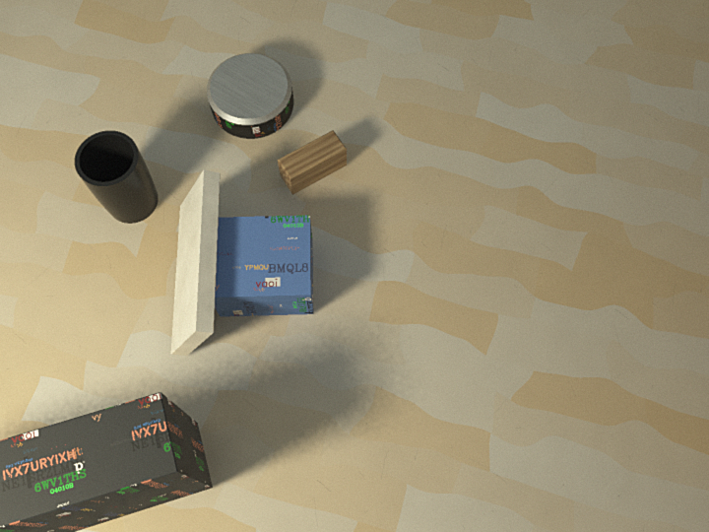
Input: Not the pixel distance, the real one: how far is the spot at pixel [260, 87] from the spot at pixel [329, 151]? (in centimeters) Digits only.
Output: 10
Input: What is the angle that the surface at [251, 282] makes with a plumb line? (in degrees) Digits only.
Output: 90
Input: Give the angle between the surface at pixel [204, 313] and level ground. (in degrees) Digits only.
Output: 27
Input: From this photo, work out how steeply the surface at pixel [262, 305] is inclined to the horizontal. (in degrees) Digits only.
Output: 90
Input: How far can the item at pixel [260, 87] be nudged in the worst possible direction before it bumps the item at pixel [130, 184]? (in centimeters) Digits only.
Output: 9
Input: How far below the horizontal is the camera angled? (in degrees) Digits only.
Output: 69
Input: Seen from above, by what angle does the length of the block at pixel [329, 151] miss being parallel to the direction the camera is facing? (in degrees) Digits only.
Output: 57
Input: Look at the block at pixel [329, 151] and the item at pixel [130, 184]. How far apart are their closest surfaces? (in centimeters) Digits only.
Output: 12
